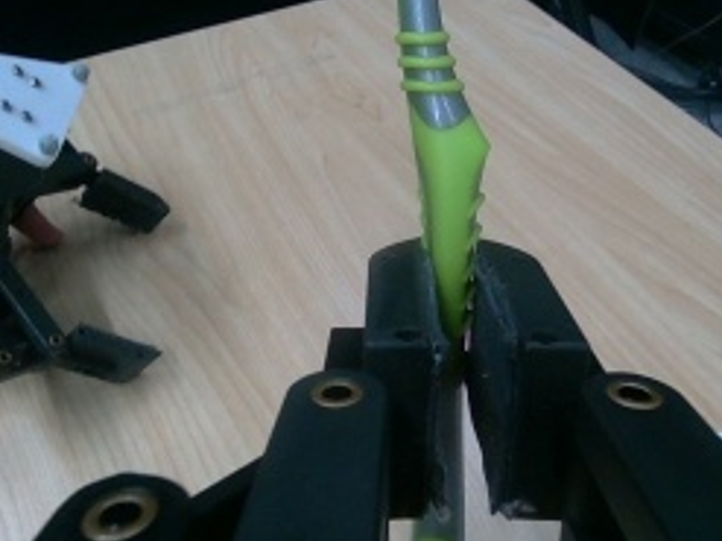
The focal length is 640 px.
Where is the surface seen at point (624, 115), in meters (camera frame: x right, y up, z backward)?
(0.185, 0.109, -0.438)

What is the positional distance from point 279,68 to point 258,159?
0.100m

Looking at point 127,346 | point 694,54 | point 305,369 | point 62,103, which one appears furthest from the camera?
point 694,54

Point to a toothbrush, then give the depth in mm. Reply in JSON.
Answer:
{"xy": [445, 194], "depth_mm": 93}

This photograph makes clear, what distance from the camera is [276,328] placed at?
319 millimetres

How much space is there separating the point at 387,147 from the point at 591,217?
0.443ft

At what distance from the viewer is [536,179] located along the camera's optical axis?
0.393 meters

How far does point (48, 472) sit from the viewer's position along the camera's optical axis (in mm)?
270

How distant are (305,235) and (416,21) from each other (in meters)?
0.274

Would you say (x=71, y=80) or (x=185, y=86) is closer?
(x=71, y=80)

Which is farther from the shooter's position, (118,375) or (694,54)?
(694,54)

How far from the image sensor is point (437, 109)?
0.090m

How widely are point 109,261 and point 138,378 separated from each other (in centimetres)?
7.8

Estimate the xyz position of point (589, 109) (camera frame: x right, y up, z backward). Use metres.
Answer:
(0.161, 0.114, -0.442)

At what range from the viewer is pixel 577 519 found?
0.247 feet

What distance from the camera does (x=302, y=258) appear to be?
34.9cm

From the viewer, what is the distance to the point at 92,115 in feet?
1.396

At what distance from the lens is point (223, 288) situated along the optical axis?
13.22 inches
